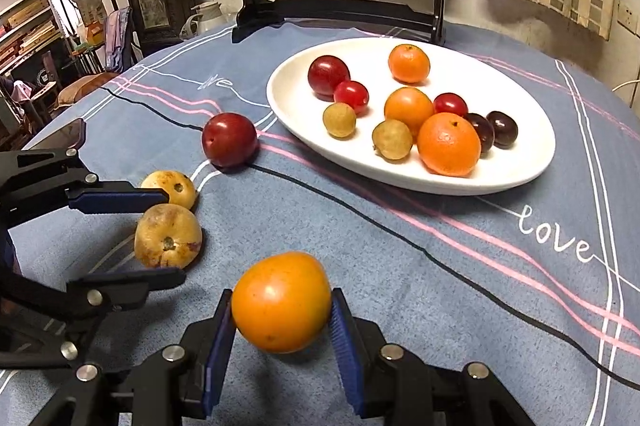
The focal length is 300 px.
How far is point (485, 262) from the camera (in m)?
0.137
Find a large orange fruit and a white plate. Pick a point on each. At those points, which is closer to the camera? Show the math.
Large orange fruit: pixel (282, 297), depth ≈ 9.7 cm
White plate: pixel (484, 88), depth ≈ 23.0 cm
Comparison: 9.7 < 23.0
Closer to the camera: large orange fruit
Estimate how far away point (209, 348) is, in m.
0.082
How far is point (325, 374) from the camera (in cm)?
12.1
